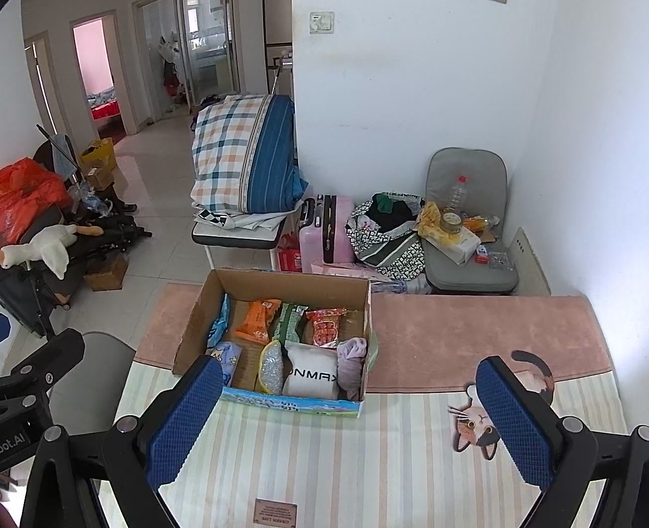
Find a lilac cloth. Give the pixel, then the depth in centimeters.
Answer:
(352, 363), 52.0 centimeters

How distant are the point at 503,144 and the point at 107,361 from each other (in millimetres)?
1578

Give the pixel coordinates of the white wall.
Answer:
(625, 181)

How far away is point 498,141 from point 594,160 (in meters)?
0.53

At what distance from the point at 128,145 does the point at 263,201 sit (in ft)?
11.58

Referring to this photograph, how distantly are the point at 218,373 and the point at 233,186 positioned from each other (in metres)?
1.29

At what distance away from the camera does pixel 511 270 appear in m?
1.13

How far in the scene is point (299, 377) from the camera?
52.3cm

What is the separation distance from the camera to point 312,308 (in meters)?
0.69

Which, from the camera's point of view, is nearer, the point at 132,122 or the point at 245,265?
the point at 245,265

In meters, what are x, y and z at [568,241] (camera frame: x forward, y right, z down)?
(0.794, 0.815, -0.083)

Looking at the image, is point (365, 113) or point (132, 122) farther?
point (132, 122)

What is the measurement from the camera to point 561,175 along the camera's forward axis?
818 millimetres

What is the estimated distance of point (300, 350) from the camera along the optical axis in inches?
22.32

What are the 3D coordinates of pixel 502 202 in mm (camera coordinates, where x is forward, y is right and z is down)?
(1223, 811, -289)

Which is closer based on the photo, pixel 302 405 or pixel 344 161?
pixel 302 405

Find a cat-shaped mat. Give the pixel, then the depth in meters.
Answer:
[475,425], 0.497 meters

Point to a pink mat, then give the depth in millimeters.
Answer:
(475, 330), 648 millimeters

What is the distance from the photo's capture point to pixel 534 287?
98.7cm

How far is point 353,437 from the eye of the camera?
0.51 m

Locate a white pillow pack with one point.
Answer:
(312, 375)

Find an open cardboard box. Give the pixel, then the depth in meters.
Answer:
[201, 310], 0.603 meters

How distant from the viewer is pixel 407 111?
3.617 ft
